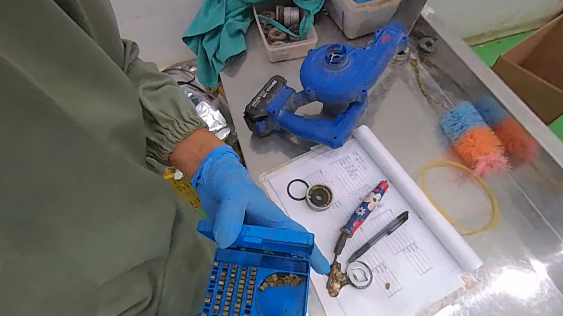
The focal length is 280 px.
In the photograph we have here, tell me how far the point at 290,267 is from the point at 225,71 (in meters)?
0.531

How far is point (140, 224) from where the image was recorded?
30.5 cm

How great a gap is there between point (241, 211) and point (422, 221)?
37.2 centimetres

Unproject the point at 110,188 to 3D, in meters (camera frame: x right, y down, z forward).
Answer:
(-0.158, 0.029, 0.261)

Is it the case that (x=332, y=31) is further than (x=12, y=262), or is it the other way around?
(x=332, y=31)

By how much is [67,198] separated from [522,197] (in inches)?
25.74

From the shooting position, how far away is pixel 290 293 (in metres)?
0.303

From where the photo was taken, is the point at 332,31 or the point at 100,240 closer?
the point at 100,240

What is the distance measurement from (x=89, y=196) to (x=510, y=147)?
687 mm

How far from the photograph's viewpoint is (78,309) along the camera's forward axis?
0.879ft

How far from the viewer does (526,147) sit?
532 mm

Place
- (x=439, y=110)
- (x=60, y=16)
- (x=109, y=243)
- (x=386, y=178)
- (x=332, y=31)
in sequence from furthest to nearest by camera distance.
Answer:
1. (x=332, y=31)
2. (x=439, y=110)
3. (x=386, y=178)
4. (x=109, y=243)
5. (x=60, y=16)

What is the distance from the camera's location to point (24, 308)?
22.0 centimetres

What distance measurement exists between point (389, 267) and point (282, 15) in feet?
2.094

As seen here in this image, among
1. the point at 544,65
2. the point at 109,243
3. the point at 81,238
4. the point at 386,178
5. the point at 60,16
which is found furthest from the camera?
the point at 544,65

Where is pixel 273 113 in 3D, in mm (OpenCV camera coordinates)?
(-15, -84, 535)

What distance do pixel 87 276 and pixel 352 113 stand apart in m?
0.436

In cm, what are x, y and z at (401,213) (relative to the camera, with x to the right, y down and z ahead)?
(21.0, 9.7, 49.7)

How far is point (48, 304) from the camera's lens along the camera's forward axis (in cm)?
23.7

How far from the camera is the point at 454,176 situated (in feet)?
1.863

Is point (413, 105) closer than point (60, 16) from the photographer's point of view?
No

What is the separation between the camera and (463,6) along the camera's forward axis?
1000mm

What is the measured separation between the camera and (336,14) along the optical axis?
0.754 metres
